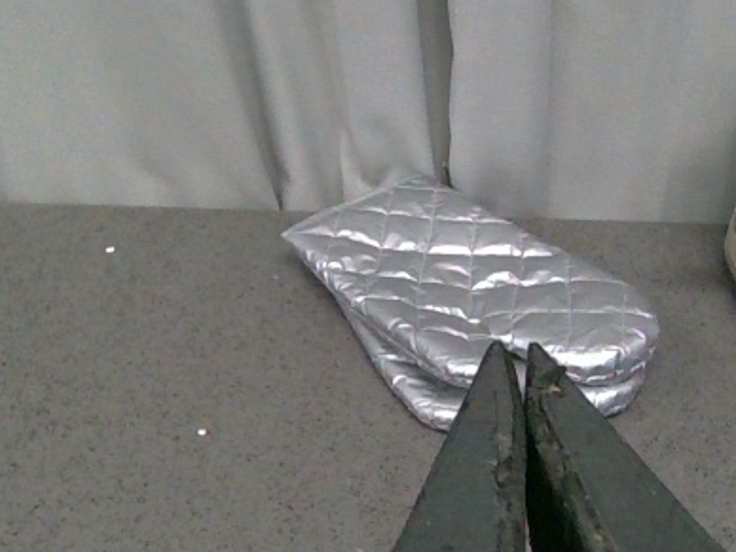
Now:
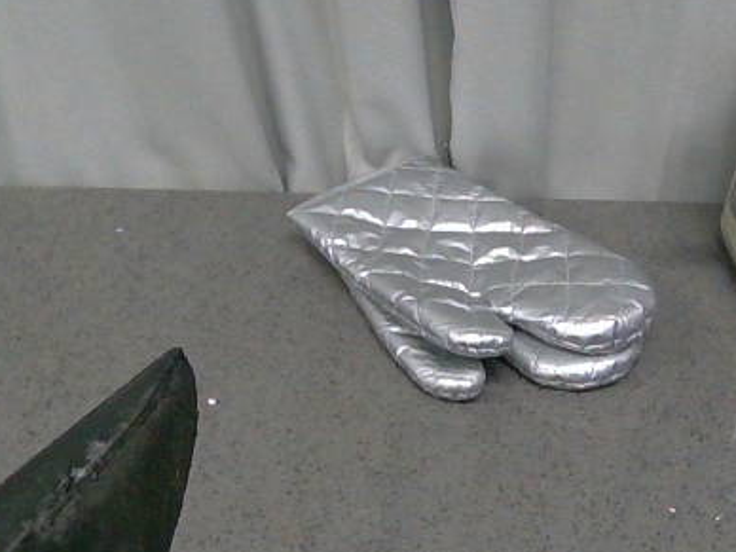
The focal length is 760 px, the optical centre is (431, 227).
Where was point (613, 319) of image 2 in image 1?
[616, 349]
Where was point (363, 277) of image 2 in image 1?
[359, 303]
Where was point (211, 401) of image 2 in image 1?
[201, 432]
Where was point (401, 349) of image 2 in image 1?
[397, 378]
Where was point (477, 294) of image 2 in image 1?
[475, 321]
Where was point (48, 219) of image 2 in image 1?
[37, 237]
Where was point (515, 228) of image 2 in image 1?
[514, 251]
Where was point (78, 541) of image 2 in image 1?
on the gripper
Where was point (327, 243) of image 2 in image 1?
[322, 266]
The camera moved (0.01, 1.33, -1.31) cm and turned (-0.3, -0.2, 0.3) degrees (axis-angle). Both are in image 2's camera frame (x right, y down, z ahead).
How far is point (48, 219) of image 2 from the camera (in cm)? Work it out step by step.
In image 1: (37, 237)
Lens distortion: small
With the camera's turn undone = (37, 237) rotated by (0.3, 0.2, -0.3) degrees = (40, 235)
Disparity in y = 235 - 219 = 16 px
Pixels from centre = 235 - 227 = 8 px
Depth = (focal length * move down - pixels from centre * move ahead) / disparity = (760 * 1.33 - 8 * (-1.31)) / 16 = (1010.8 - (-10.48)) / 16 = 1021.28 / 16 = 63.8 cm
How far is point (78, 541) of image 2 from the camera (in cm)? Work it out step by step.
In image 1: it moves with the camera, so can't triangulate
Estimated depth: about 7.1 cm
